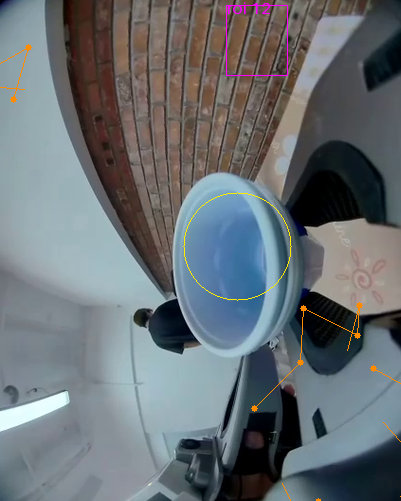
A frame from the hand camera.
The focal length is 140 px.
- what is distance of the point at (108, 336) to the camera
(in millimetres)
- Around 2123 mm
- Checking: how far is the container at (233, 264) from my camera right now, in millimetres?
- Around 99 mm
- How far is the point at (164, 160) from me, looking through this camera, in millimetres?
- Around 586 mm
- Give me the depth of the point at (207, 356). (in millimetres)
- Around 2139 mm
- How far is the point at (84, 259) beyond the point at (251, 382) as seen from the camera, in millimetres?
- Around 864 mm
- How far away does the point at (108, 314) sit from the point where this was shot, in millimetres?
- Around 2327 mm
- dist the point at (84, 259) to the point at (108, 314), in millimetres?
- Around 1996 mm
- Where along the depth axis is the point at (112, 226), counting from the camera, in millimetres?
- Around 705 mm
